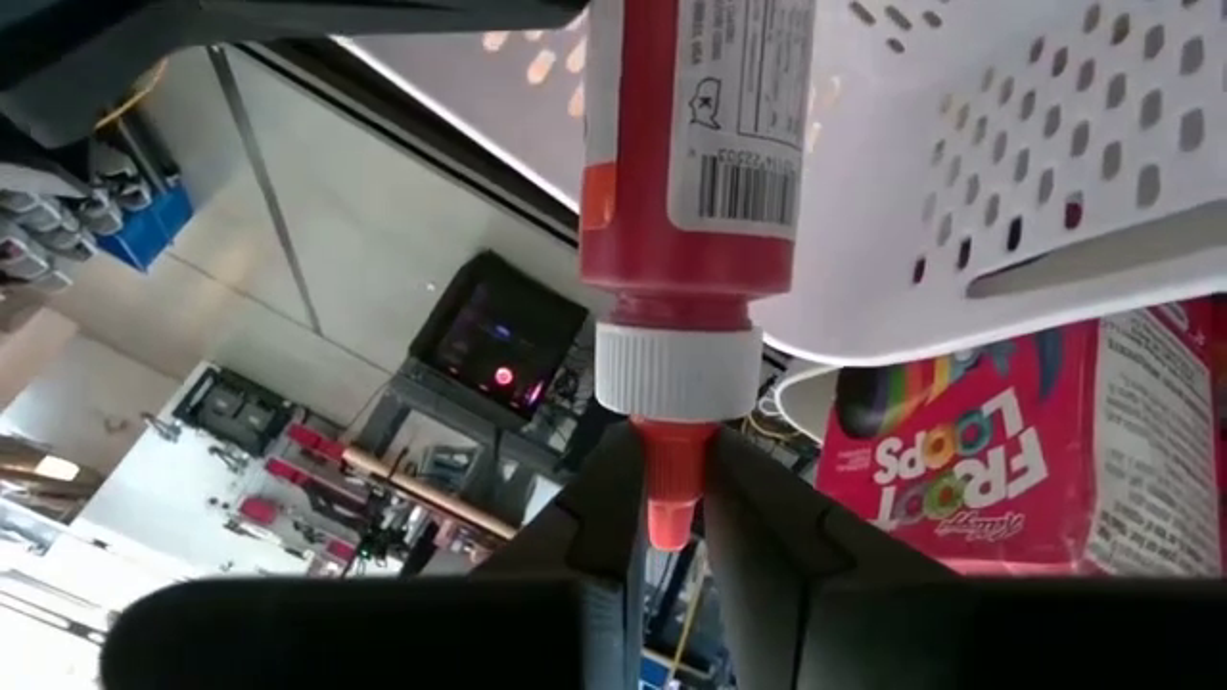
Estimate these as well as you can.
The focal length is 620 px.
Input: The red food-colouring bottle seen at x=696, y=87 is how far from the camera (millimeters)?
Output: 78 mm.
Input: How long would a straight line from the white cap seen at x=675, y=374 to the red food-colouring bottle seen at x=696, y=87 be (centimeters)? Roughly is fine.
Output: 4 cm.
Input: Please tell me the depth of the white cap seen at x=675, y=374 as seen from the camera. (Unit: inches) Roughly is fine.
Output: 4 in.
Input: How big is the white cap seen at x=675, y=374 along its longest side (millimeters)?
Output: 25 mm.
